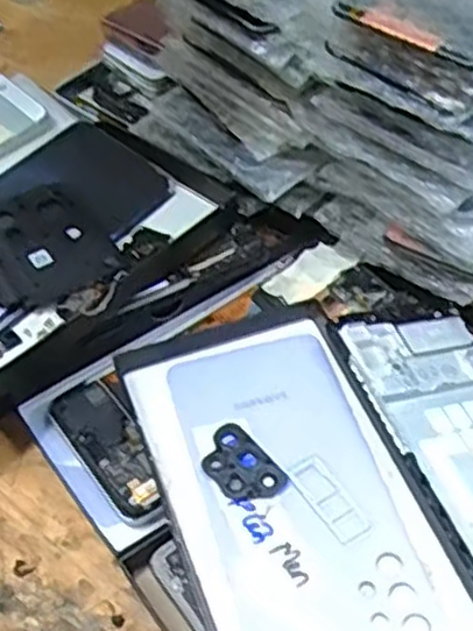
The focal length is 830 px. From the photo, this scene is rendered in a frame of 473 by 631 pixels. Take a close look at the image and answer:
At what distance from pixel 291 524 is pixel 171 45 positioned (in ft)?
0.779

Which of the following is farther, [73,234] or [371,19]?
[73,234]

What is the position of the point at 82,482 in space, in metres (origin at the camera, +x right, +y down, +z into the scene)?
(-0.067, 0.073, 0.360)

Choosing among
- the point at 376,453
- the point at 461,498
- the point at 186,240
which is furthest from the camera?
the point at 186,240

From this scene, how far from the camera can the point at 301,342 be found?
375mm

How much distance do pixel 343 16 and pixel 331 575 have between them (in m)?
0.215

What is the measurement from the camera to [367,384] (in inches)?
13.25

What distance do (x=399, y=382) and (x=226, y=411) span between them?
0.074 metres

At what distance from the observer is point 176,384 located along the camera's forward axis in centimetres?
36.2

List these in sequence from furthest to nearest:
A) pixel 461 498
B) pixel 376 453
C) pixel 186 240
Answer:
pixel 186 240 > pixel 376 453 > pixel 461 498

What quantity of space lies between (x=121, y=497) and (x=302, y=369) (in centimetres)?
9.5

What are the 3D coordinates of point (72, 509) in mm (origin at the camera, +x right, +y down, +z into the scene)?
(-69, 83, 353)

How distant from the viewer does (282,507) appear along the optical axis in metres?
0.319

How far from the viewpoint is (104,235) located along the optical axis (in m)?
0.405

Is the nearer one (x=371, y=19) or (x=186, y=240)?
(x=371, y=19)

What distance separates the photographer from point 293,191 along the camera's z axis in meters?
0.409

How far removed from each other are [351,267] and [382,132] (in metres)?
0.073

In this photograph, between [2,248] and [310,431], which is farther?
[2,248]

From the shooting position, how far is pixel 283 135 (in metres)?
0.392

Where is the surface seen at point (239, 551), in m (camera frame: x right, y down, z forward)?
(0.001, 0.089, 0.307)

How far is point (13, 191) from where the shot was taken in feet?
1.382

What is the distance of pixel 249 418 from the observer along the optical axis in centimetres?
34.6

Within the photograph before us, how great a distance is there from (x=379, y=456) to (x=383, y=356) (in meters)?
0.044
